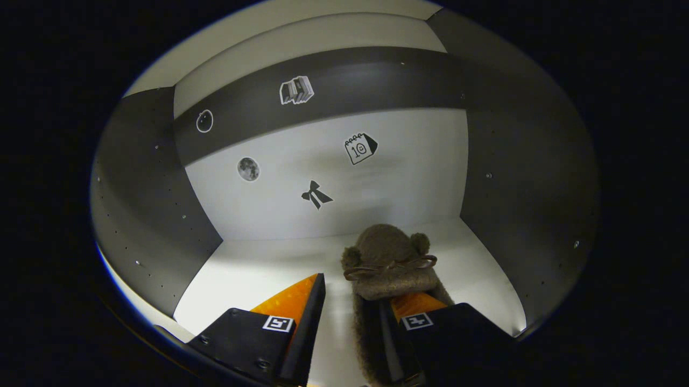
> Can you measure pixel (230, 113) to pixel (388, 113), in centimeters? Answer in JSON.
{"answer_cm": 23.4}
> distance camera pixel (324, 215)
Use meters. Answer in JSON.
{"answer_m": 0.272}
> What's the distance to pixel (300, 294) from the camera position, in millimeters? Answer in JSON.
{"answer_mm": 105}
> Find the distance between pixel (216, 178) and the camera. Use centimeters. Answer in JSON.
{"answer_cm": 24.1}
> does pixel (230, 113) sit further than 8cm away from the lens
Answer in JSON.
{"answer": true}
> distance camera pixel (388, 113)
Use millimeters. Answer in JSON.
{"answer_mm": 196}
